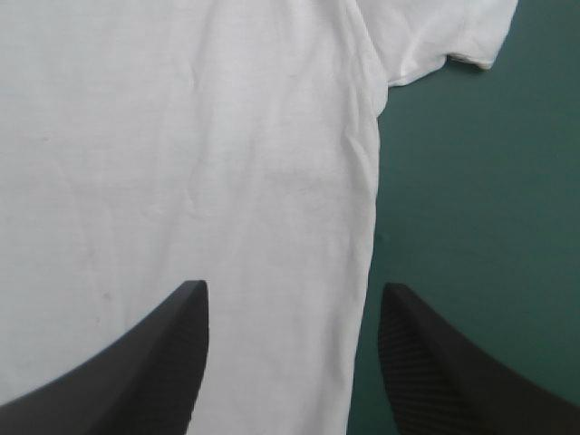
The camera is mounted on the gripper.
Question: When the sleeve at column 444, row 36 is dragged toward the photo's centre, which side of it leads, left or right?
a. left
b. right
Answer: a

Question: Swiping the sleeve at column 444, row 36 away from the gripper: right or left, from the camera's view?
a. right
b. left
Answer: a

